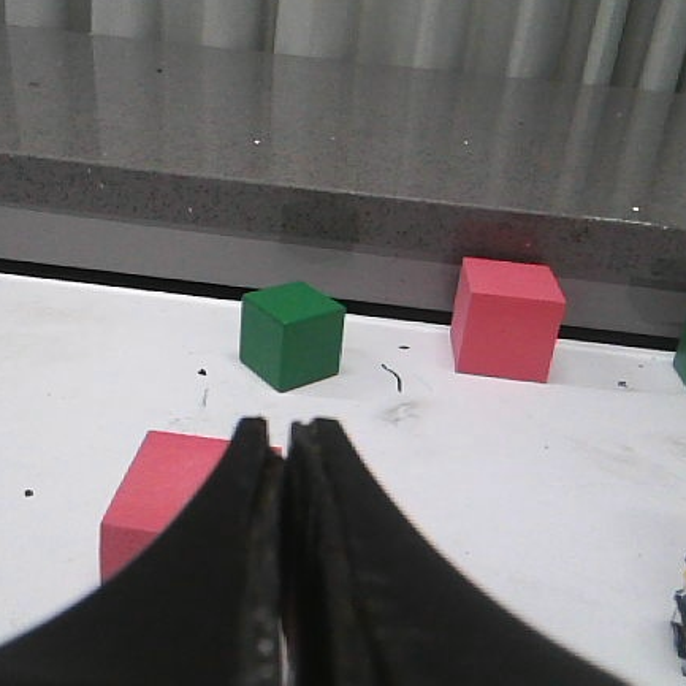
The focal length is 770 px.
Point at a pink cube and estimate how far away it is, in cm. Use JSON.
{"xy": [162, 499], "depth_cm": 29.5}
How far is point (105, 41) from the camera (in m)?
1.107
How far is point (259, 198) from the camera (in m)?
0.564
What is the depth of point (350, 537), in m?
0.084
